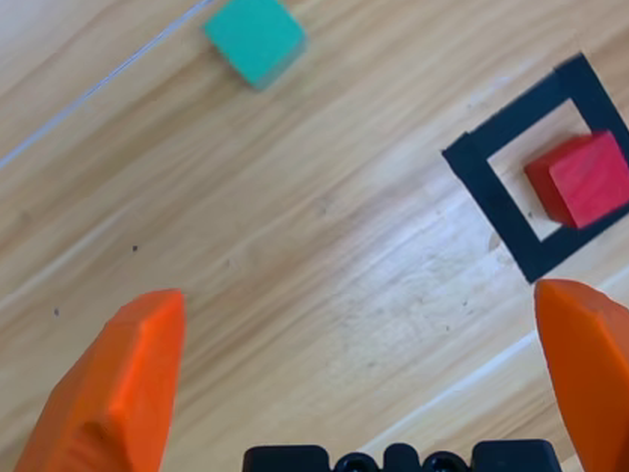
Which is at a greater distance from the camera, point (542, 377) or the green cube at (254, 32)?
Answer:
Point (542, 377)
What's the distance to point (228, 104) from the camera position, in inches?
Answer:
Approximately 14.4 inches
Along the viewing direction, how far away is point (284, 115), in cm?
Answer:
Approximately 36.6 centimetres
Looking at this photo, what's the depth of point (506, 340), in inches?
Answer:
Approximately 15.1 inches
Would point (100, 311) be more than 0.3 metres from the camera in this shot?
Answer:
Yes
